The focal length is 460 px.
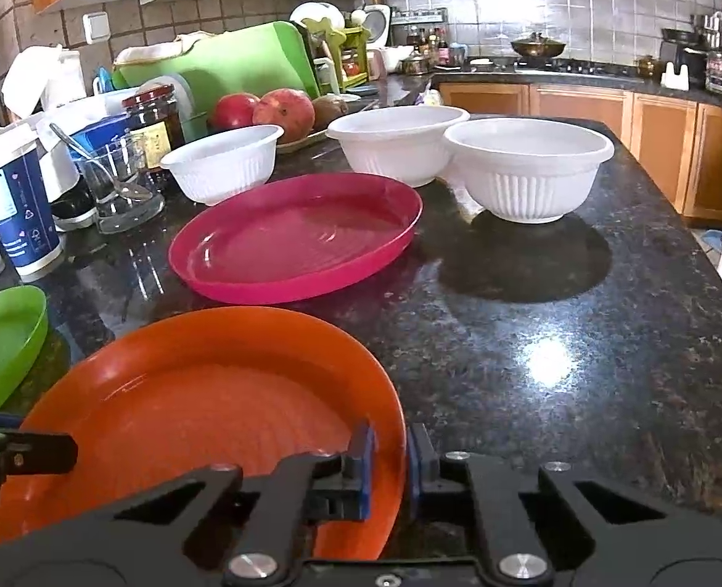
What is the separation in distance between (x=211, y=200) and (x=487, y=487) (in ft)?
1.389

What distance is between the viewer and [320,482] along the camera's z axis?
9.3cm

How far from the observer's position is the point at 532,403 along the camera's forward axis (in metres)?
0.188

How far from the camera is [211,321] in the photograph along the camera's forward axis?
0.216 meters

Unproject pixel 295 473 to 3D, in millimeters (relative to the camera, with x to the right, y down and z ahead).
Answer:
(-13, 35, 85)

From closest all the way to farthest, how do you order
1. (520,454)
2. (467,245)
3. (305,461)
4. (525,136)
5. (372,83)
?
(305,461), (520,454), (467,245), (525,136), (372,83)

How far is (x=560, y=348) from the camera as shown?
0.705 ft

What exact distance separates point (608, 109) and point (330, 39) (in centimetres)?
158.4

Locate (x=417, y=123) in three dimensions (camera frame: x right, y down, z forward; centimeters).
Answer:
(5.7, -17.7, 45.4)

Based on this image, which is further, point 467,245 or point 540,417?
point 467,245

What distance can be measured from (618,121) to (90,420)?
2800 mm

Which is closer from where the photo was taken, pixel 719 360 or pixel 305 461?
pixel 305 461

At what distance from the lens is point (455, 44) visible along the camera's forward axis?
268.4 centimetres

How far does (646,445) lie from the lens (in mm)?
155

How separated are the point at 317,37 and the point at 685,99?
2.034m

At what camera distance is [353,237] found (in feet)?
1.117

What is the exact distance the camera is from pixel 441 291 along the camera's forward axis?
0.272 m

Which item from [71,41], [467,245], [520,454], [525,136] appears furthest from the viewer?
[71,41]

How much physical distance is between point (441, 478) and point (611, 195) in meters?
0.372

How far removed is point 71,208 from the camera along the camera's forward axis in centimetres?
47.3

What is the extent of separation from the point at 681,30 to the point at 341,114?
302.2cm

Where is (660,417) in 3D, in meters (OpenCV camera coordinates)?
(0.131, 0.053, 0.166)

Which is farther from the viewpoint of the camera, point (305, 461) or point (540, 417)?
point (540, 417)
